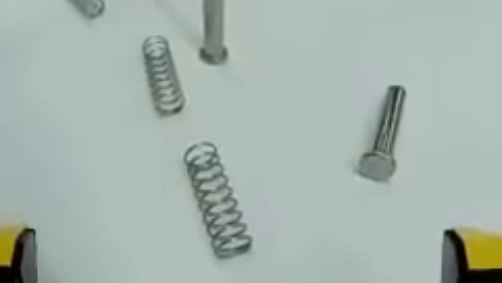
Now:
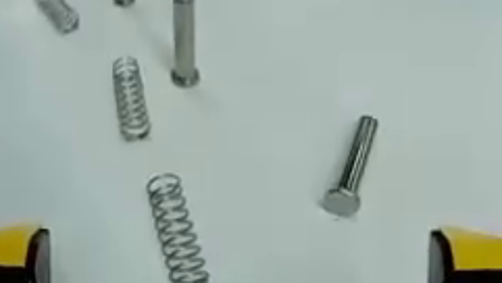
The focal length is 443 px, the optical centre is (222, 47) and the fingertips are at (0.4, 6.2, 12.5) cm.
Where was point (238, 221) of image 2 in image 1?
[275, 188]
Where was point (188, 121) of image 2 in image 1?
[220, 96]
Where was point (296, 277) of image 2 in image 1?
[335, 241]
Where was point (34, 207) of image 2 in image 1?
[62, 188]
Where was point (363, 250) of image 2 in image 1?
[398, 218]
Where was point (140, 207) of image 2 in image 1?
[178, 177]
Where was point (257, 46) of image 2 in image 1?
[282, 25]
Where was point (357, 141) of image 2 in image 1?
[387, 110]
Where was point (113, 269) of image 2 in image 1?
[151, 240]
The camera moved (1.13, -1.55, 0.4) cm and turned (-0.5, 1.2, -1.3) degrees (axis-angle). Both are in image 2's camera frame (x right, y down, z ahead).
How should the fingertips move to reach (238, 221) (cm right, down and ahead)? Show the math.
In image 1: (275, 188)
Lens distortion: too large to triangulate
Estimated depth ≈ 18.5 cm
Right of the camera ≈ 0.7 cm
Down from the camera ≈ 7.7 cm
From the fingertips = (right, down, depth) - fingertips = (0.7, 7.7, 18.5) - (0.4, 6.2, 12.5) = (0.3, 1.5, 6.0) cm
Between the fingers? no
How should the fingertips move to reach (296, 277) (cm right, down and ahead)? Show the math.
In image 1: (335, 241)
Lens distortion: too large to triangulate
Estimated depth ≈ 16.3 cm
Right of the camera ≈ 3.0 cm
Down from the camera ≈ 9.5 cm
From the fingertips = (right, down, depth) - fingertips = (3.0, 9.5, 16.3) - (0.4, 6.2, 12.5) = (2.6, 3.3, 3.8) cm
Between the fingers? no
